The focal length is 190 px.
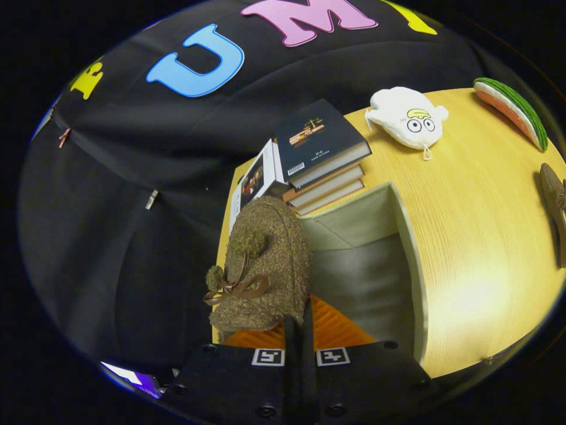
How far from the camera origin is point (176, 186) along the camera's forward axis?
0.85m

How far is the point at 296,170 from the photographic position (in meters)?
0.34

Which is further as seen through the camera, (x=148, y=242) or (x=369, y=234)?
(x=148, y=242)

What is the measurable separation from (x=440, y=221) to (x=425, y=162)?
0.15 metres

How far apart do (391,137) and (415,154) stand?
0.09 metres

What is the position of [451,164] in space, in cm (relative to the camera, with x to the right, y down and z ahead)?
(33.5, -11.7, 26.8)

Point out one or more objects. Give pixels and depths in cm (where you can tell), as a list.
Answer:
- watermelon slice (510, 112)
- soft grey cloth box (407, 236)
- smooth yellow wood table (472, 236)
- white plush toy (407, 117): 27.6 cm
- open storage box (410, 260)
- fuzzy brown cloth shoe (265, 265)

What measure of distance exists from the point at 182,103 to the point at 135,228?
664 millimetres

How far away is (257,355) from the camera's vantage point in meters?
0.06

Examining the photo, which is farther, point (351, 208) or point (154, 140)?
point (154, 140)

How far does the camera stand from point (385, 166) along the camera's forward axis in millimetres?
371

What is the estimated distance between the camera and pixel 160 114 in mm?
543

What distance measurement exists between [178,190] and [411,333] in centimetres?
105.3

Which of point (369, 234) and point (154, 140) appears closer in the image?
point (369, 234)

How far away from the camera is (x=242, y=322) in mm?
96

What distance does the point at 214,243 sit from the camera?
978 mm

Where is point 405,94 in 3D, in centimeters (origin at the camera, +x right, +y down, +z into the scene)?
(25.8, -30.8, 28.2)

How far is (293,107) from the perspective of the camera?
1.957ft
